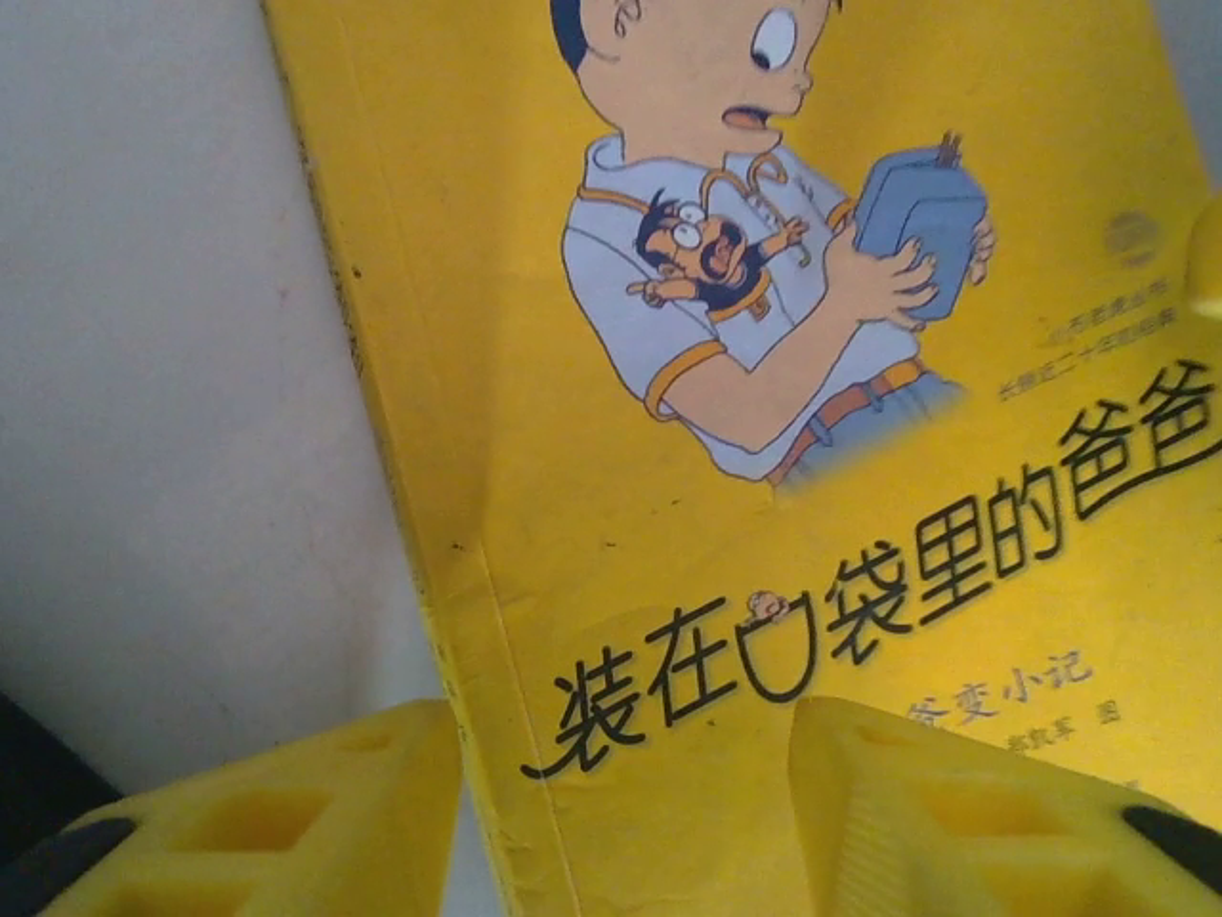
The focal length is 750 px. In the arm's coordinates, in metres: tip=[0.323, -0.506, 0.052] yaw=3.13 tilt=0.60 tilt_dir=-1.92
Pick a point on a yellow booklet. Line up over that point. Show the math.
Yellow booklet: pixel (787, 367)
Spot straight below the gripper: (597, 705)
Gap right in the picture ≈ 0.031 m
Gap up in the picture ≈ 0.051 m
Picture right, in the arm's axes = (cos(yaw), sin(yaw)) = (cos(3.13), sin(3.13)) = (-1.000, 0.012)
Picture up, in the arm's axes = (-sin(yaw), cos(yaw)) = (-0.012, -1.000)
Move = gap right × picture right + gap up × picture up = 0.031 × (-1.000, 0.012) + 0.051 × (-0.012, -1.000) = (-0.032, -0.051) m
Goal = tip + move = (0.323, -0.506) + (-0.032, -0.051) = (0.291, -0.557) m
Distance to move = √((-0.032)² + (-0.051)²) = 0.060 m
Lined up before the move (within 0.02 m)? 0.060 ≥ 0.02, so no
